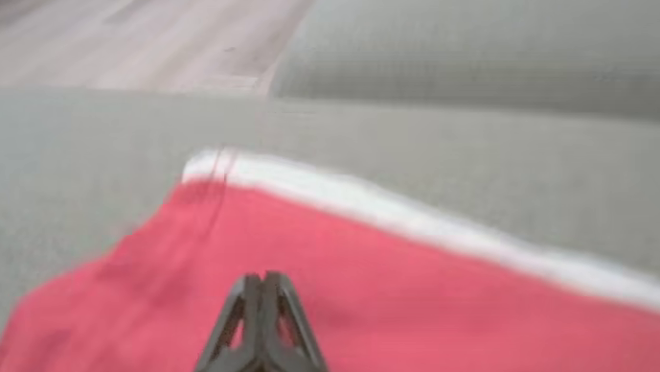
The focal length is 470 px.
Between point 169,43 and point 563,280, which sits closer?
point 563,280

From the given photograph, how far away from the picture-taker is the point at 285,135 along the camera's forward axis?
9.70 inches

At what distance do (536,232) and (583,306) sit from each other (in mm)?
42

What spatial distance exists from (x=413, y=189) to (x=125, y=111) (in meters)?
0.180

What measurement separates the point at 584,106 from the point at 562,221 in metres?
0.235

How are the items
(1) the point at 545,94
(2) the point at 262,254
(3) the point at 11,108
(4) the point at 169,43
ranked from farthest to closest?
(4) the point at 169,43, (1) the point at 545,94, (3) the point at 11,108, (2) the point at 262,254

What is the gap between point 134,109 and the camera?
0.922ft

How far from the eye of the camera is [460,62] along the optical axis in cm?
40.6

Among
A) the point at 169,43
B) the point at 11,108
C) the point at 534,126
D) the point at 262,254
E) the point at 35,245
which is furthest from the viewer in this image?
the point at 169,43

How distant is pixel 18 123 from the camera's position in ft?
0.893

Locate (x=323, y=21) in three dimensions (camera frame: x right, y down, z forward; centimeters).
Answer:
(-0.9, -15.1, 46.6)

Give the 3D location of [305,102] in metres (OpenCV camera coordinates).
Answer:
(-0.016, -0.048, 0.284)

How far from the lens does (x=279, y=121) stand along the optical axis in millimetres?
261

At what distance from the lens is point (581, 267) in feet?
0.532

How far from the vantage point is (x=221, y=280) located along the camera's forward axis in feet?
0.439

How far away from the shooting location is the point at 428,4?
44.5cm

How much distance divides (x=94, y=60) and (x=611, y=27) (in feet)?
4.238

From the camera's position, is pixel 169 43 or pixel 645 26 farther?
pixel 169 43

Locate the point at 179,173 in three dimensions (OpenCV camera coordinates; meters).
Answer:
(-0.069, -0.006, 0.214)

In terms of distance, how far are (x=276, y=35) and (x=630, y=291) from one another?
4.260 ft

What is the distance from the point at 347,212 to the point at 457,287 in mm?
48

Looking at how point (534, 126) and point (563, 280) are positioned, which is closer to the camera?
point (563, 280)

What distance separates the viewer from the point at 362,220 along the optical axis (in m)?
0.172
